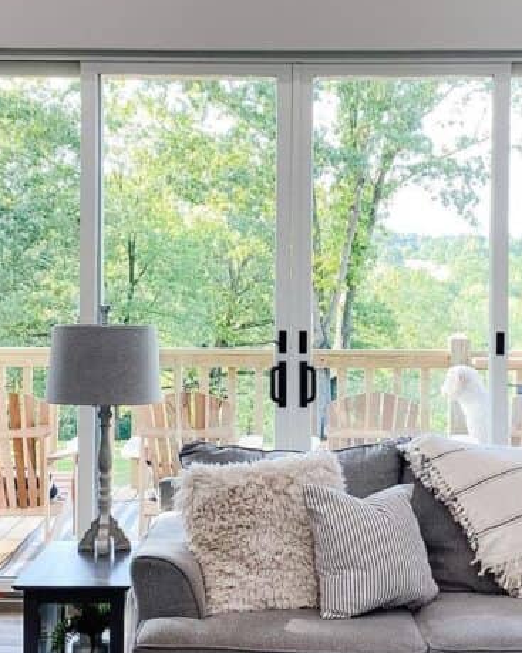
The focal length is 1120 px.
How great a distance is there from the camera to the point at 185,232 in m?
4.49

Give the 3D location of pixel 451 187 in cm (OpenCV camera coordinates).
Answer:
(76, -56, 443)

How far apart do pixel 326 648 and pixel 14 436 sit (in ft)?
7.30

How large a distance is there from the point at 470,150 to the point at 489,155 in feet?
0.27

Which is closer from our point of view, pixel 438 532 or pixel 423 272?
pixel 438 532

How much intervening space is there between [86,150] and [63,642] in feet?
6.76

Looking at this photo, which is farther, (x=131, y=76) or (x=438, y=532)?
(x=131, y=76)

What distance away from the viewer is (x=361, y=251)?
176 inches

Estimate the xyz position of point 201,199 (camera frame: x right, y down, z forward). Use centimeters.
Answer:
(-24, -51, 448)

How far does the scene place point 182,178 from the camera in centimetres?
450

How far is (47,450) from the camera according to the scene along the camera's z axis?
463 centimetres

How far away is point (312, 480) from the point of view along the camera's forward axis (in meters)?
3.08

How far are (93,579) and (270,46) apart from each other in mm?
2207

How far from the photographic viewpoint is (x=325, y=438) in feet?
14.7

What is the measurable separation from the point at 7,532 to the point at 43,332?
0.86m

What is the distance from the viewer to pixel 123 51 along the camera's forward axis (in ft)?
14.4

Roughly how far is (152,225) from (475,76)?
56.0 inches

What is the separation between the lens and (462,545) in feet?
10.6

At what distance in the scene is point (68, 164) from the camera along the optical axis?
454 centimetres

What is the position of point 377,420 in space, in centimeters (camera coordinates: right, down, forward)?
(47, 37, 448)
